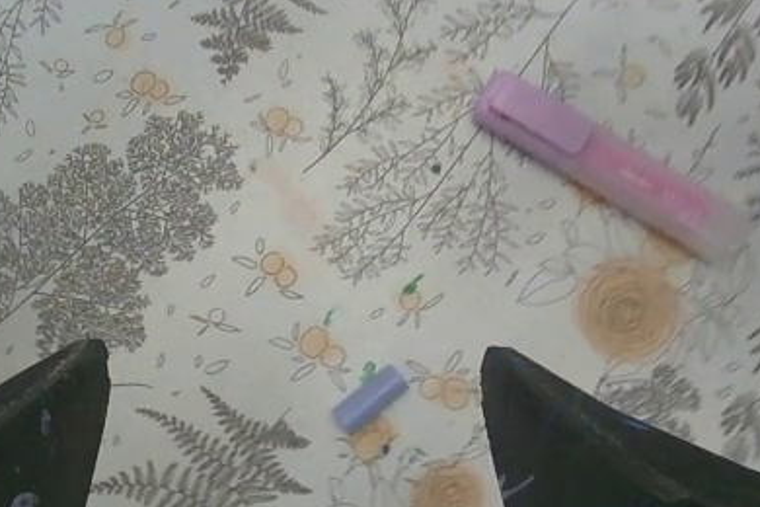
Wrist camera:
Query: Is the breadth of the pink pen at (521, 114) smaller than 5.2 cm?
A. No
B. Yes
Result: B
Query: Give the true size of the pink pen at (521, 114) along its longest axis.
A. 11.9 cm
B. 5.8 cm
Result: A
